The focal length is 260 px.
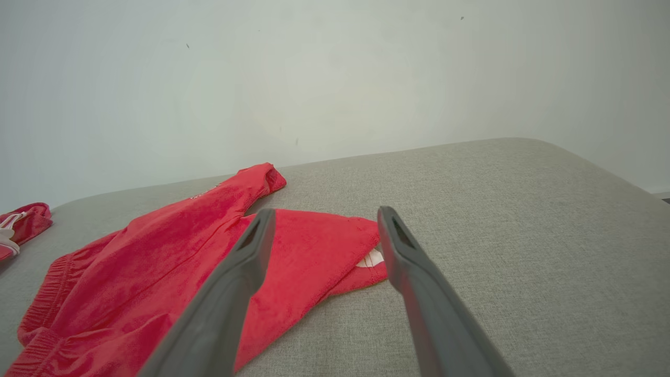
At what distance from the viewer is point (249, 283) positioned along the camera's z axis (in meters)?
0.083

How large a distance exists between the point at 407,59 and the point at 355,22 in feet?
0.425

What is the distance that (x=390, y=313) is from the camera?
196 mm

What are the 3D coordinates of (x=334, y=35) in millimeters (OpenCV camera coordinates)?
(-3, -355, 521)

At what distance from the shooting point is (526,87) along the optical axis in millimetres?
542

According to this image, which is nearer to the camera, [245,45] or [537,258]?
[537,258]

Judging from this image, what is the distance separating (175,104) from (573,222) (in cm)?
76.2

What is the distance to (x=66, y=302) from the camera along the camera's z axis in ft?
0.677

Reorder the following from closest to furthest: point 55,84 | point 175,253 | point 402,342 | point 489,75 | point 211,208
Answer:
point 402,342 → point 175,253 → point 211,208 → point 489,75 → point 55,84

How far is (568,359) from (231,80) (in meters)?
0.684

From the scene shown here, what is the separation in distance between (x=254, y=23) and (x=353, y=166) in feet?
1.235

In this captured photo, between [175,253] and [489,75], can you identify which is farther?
[489,75]

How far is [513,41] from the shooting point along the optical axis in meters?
0.503

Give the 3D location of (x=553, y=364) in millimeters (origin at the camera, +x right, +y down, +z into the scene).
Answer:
(134, 96, 152)

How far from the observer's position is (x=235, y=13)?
511 mm

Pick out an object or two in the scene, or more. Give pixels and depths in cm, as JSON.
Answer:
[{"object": "garment", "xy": [183, 262], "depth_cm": 25.9}]

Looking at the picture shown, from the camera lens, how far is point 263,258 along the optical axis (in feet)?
0.296

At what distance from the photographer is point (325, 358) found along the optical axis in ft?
0.580
